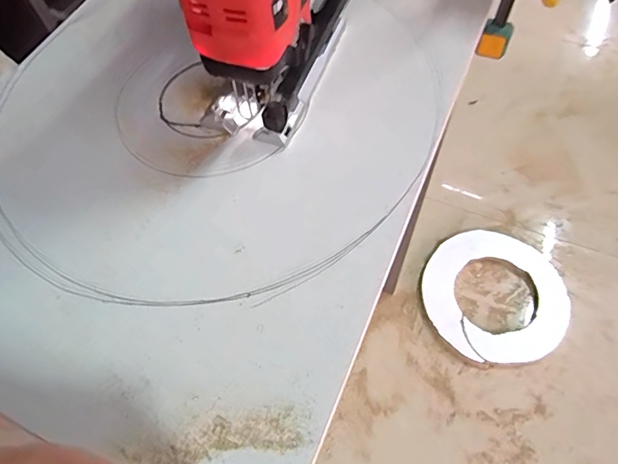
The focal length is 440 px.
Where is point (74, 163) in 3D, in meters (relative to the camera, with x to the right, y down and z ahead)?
(-0.195, -0.057, 0.365)

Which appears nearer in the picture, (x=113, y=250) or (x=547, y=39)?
(x=113, y=250)

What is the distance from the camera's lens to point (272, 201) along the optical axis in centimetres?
33.6

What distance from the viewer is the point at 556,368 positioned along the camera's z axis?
0.984 metres

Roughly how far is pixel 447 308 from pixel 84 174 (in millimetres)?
901

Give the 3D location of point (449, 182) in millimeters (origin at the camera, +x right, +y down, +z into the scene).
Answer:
(396, -139, 1237)

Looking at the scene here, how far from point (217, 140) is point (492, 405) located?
887 mm

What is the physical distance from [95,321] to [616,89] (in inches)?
63.86

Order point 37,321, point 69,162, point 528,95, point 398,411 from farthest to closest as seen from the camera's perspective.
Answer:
1. point 528,95
2. point 398,411
3. point 69,162
4. point 37,321

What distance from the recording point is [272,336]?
286 mm

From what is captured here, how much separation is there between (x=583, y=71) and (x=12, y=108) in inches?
62.12

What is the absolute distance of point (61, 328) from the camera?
0.296m

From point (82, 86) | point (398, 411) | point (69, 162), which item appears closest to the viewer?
point (69, 162)

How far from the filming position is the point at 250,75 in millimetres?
313

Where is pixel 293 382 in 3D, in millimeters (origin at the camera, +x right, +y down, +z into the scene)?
(-10, 93, 272)

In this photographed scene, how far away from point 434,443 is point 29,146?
92.3 cm

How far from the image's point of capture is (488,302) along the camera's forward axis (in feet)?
3.544

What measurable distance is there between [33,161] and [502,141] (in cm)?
130.8

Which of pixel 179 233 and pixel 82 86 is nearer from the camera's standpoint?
pixel 179 233

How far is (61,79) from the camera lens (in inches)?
16.47

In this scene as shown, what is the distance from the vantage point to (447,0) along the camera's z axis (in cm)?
43.1

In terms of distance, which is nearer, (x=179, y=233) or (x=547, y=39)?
(x=179, y=233)

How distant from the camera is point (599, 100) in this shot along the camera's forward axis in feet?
4.367
